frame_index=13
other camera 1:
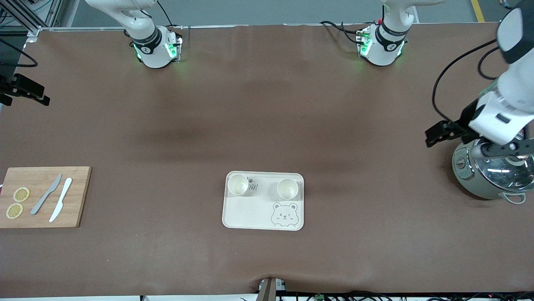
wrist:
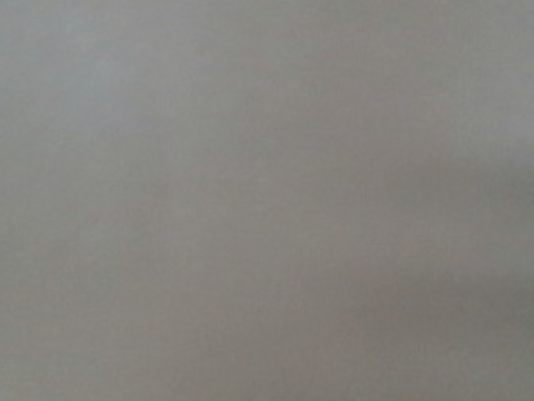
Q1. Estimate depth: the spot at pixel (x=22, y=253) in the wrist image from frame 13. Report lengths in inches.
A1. Maybe 22.2 inches.

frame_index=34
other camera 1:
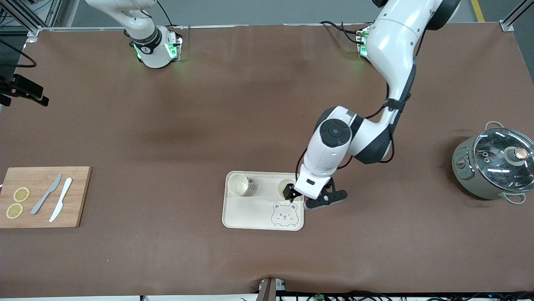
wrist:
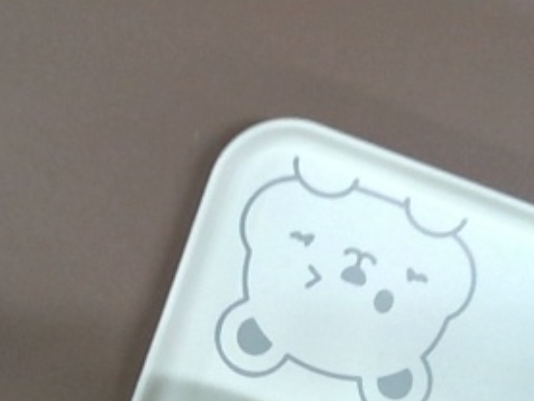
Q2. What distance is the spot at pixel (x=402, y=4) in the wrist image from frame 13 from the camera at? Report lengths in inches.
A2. The spot at pixel (x=402, y=4) in the wrist image from frame 13 sits about 21.1 inches away.

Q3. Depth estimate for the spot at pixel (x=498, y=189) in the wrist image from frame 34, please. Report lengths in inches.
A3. 12.5 inches or so.

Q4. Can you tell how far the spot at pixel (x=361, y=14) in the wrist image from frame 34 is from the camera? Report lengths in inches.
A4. I'd estimate 12.3 inches.

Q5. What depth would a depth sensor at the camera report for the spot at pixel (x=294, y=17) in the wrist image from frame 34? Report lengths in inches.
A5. 12.2 inches.

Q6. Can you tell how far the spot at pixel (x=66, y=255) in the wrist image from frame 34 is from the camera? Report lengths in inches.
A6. I'd estimate 11.5 inches.

